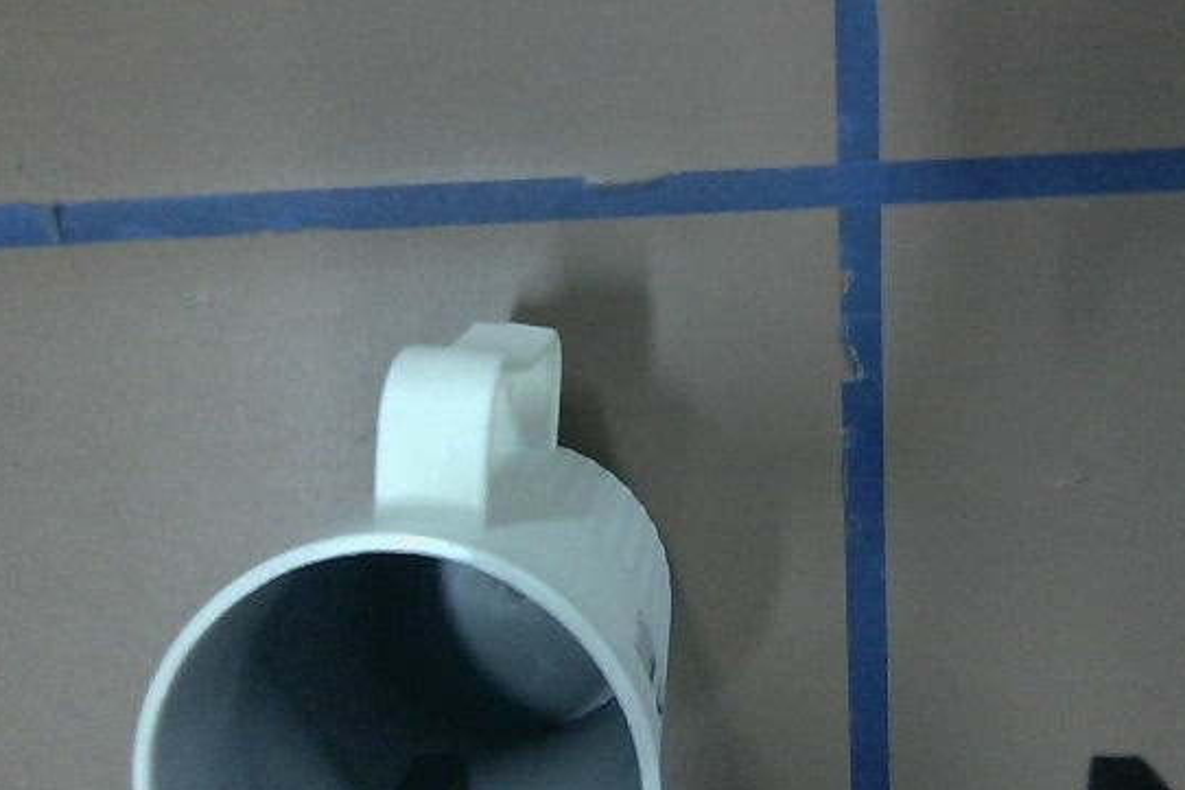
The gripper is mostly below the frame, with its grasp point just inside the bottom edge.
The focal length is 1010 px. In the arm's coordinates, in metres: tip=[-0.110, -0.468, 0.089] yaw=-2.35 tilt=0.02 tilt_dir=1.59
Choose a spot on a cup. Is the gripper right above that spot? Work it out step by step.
Cup: at (484, 622)
Going straight down, the gripper lands at: (749, 602)
Error right in the picture ≈ -0.066 m
Error up in the picture ≈ -0.003 m
Picture right, in the arm's axes = (cos(yaw), sin(yaw)) = (cos(-2.35), sin(-2.35)) = (-0.703, -0.711)
Picture up, in the arm's axes = (-sin(yaw), cos(yaw)) = (0.711, -0.703)
Move = error right × picture right + error up × picture up = -0.066 × (-0.703, -0.711) + (-0.003) × (0.711, -0.703) = (0.044, 0.049) m
Goal = tip + move = (-0.110, -0.468) + (0.044, 0.049) = (-0.066, -0.419) m
Distance to move = √(0.044² + 0.049²) = 0.066 m
Lined up (within 0.02 m)? 0.066 ≥ 0.02, so no
